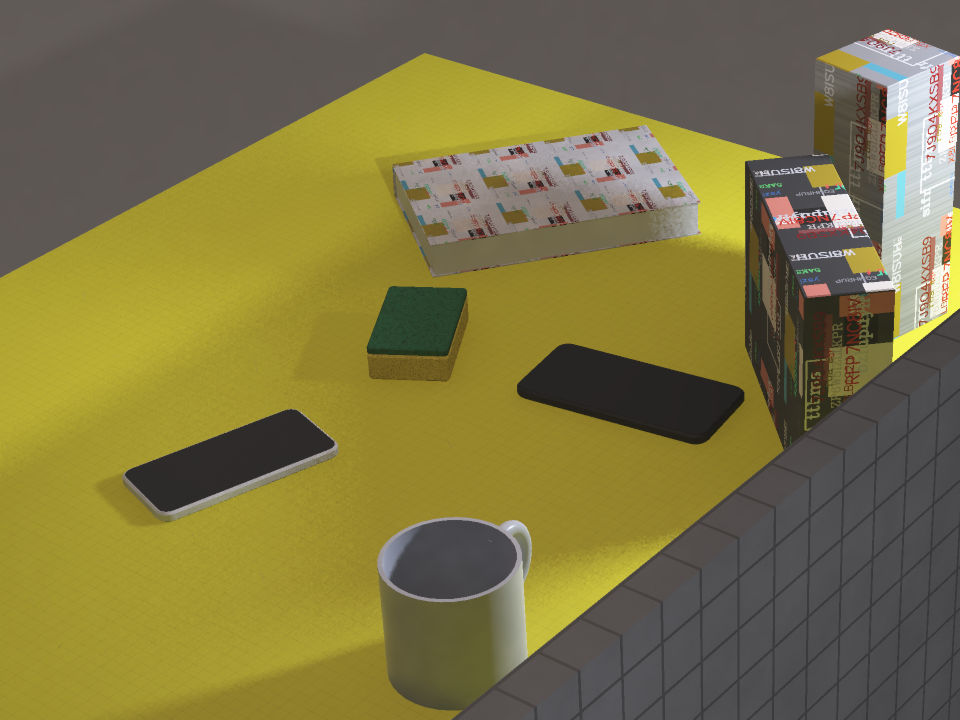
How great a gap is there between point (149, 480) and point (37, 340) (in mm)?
245

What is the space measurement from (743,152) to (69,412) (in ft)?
2.131

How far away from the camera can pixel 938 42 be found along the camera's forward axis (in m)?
4.479

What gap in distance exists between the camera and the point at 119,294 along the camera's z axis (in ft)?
6.347

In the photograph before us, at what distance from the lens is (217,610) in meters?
1.565

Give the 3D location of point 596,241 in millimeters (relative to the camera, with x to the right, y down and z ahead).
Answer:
(94, -95, 1950)

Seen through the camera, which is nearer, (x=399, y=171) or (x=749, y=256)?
(x=749, y=256)

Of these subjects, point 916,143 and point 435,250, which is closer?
point 916,143

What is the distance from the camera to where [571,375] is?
1.775m

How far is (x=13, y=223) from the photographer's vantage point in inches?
159.69

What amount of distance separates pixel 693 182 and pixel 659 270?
0.155m

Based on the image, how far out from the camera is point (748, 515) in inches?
37.65

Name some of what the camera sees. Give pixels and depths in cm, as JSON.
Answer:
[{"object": "sponge", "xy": [418, 333], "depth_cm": 180.0}]

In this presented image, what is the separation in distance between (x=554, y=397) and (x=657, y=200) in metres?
0.276

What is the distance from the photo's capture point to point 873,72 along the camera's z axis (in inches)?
67.44

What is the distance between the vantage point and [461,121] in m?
2.175

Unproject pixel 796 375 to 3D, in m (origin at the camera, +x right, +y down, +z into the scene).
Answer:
(0.211, 0.010, 1.613)

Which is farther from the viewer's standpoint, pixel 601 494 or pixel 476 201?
pixel 476 201
